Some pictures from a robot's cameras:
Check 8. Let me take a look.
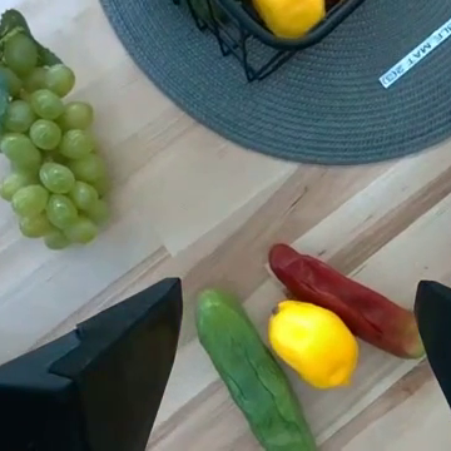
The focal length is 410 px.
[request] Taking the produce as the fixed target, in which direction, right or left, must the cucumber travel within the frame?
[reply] Right
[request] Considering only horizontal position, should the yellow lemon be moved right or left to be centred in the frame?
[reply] Left
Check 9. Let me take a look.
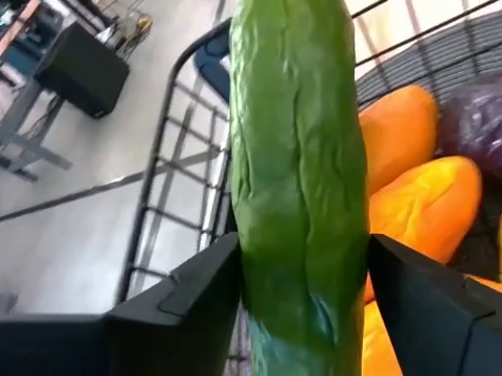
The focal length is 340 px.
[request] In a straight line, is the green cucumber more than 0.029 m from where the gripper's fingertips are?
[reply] Yes
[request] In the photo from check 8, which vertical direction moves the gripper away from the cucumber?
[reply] Up
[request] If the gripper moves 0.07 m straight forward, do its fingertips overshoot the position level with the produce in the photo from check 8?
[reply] No
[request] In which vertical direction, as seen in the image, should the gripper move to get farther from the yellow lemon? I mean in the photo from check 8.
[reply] Up
